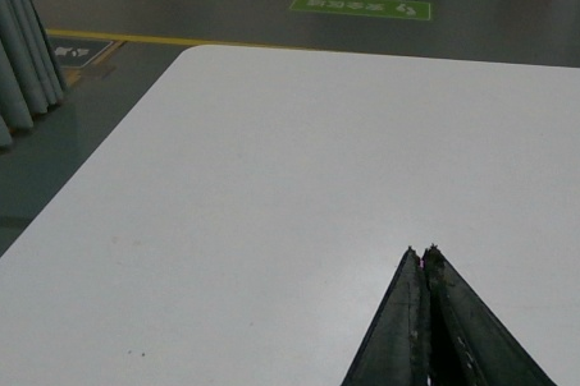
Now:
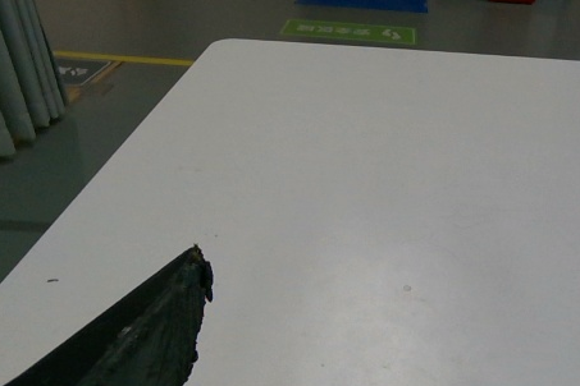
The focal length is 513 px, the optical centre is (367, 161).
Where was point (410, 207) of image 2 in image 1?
hidden
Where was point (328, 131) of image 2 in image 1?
[308, 167]
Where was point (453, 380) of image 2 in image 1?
out of view
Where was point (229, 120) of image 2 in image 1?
[194, 153]
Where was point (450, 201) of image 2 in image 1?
hidden
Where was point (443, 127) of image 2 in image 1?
[446, 161]
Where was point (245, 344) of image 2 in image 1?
out of view
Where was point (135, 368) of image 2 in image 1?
on the gripper
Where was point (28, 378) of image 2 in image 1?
on the gripper
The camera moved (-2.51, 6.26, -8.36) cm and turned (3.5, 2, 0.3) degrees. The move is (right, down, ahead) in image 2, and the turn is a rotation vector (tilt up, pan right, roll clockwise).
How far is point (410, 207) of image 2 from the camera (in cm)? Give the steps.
Same point in image 1: hidden, so can't triangulate
Depth by eye ≈ 40.6 cm
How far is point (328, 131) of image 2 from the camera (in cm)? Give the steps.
Same point in image 1: (308, 167)
Lens distortion: small
Without the rotation = (308, 167) rotated by (-3.5, -2, -0.3) degrees = (290, 199)
Shift in y = 199 - 131 = 68 px
Pixels from centre = 199 - 161 = 38 px
Depth = (focal length * move down - pixels from centre * move ahead) / shift = (513 * 6.26 - 38 * (-8.36)) / 68 = (3211.38 - (-317.68)) / 68 = 3529.06 / 68 = 51.9 cm
